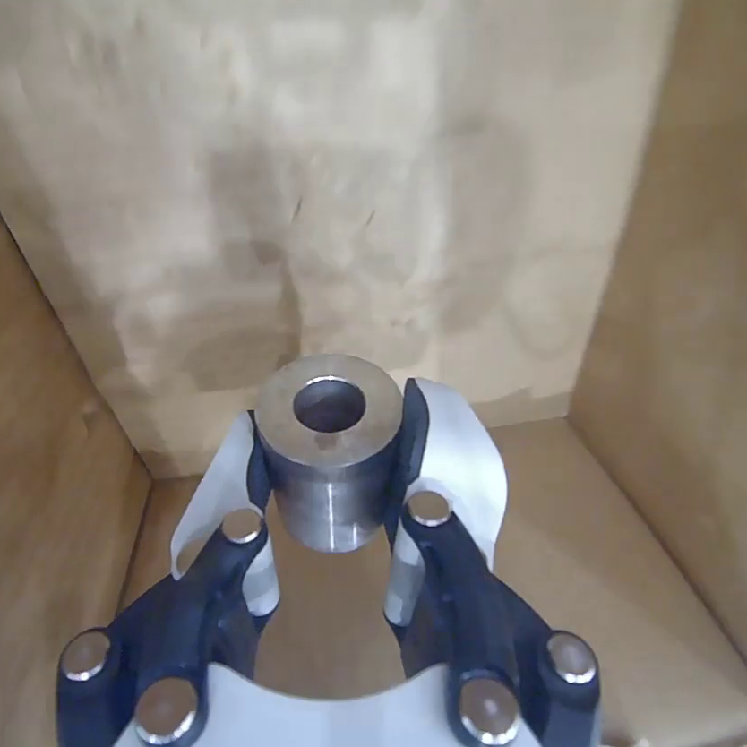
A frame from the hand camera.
1. Do you know how wide the grey metal cylinder is? In centimetres, please. Number only.
3.2
2. distance from camera to the grey metal cylinder? In centimetres, please. Number only.
12.1
3. What's the overall length of the grey metal cylinder? In centimetres, please. Number only.
5.2
